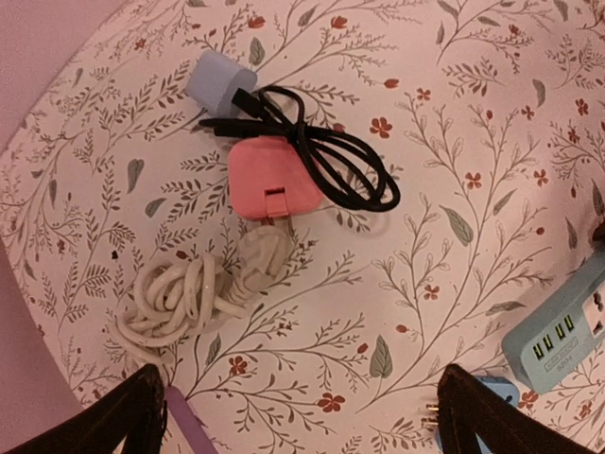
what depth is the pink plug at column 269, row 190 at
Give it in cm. 22.0
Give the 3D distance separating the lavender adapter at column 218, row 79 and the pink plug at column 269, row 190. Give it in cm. 8.9
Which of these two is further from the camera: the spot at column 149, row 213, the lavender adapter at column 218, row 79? spot at column 149, row 213
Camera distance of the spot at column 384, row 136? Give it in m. 0.226
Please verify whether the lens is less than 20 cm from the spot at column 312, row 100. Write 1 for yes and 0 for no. 0
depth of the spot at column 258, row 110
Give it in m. 0.216
